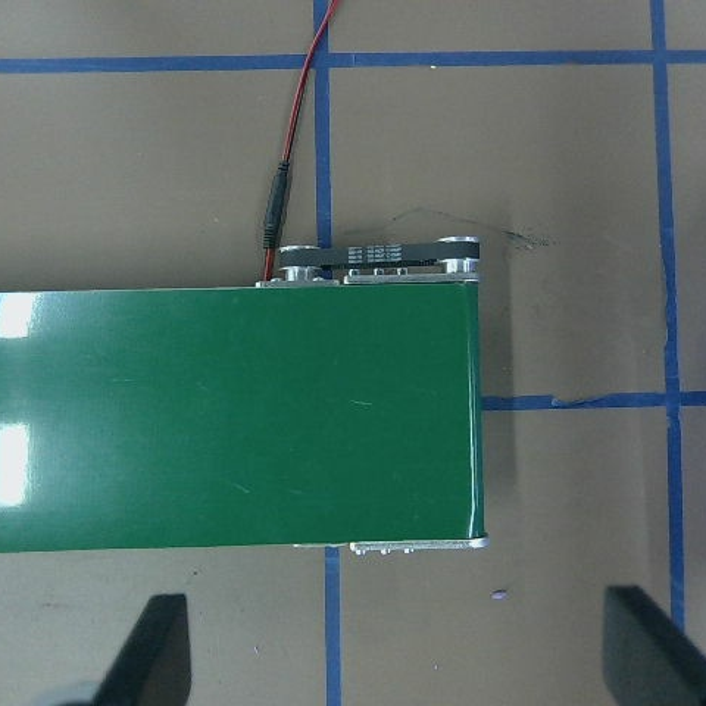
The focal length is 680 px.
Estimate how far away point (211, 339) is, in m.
0.398
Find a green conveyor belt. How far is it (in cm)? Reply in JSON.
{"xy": [159, 428], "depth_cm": 39.7}
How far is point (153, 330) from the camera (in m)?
0.398
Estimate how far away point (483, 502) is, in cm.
40.2
